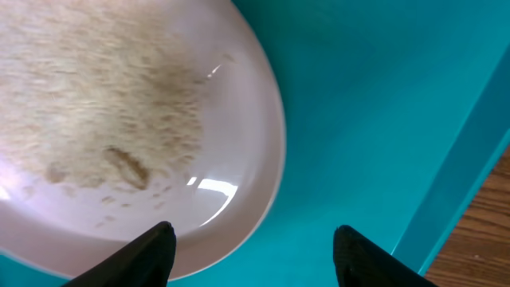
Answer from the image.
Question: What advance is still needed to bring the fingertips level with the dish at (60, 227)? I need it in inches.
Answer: Close to 2.0 in.

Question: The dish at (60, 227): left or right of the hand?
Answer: It's left for the dish at (60, 227).

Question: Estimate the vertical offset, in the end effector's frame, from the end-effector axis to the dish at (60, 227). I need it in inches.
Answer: The gripper should go 1.8 in down.

